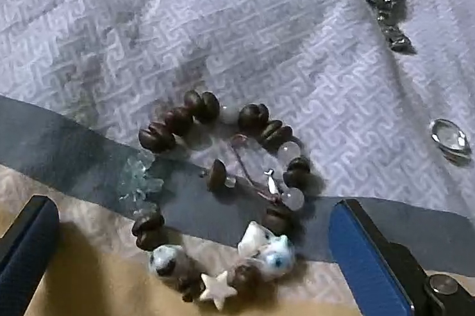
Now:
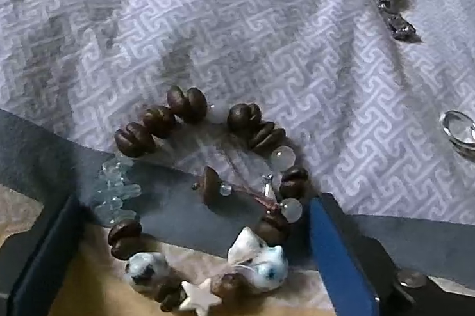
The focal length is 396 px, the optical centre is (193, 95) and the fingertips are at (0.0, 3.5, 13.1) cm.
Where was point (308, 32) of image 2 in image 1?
[312, 43]
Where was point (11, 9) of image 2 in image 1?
[42, 20]
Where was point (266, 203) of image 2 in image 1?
[268, 196]
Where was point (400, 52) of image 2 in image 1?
[396, 62]
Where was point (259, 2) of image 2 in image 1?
[267, 17]
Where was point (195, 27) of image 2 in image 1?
[211, 38]
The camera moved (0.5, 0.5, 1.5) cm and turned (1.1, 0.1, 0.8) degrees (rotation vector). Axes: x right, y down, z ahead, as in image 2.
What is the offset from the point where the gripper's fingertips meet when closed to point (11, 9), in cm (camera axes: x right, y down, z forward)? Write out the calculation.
In image 1: (42, 20)
Lens distortion: too large to triangulate
Depth by eye ~ 14.0 cm
Right of the camera ~ -7.1 cm
Down from the camera ~ -3.4 cm
Offset = (right, down, depth) - fingertips = (-7.1, -3.4, 14.0) - (0.0, 3.5, 13.1) = (-7.1, -6.9, 0.9) cm
Between the fingers? no
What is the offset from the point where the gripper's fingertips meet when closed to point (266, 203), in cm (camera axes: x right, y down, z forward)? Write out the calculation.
In image 1: (268, 196)
Lens distortion: small
With the camera's turn undone = (268, 196) rotated by (-1.1, -0.1, -0.8) degrees = (269, 203)
Parallax in x = 269 - 266 = 3 px, too small to triangulate
Depth by eye ~ 10.3 cm
Right of the camera = (x - centre x) * depth / focal length = (266 - 193) * 10.3 / 396 = 1.9 cm
Down from the camera = (y - centre y) * depth / focal length = (203 - 95) * 10.3 / 396 = 2.8 cm
Offset = (right, down, depth) - fingertips = (1.9, 2.8, 10.3) - (0.0, 3.5, 13.1) = (1.9, -0.7, -2.8) cm
Between the fingers? maybe
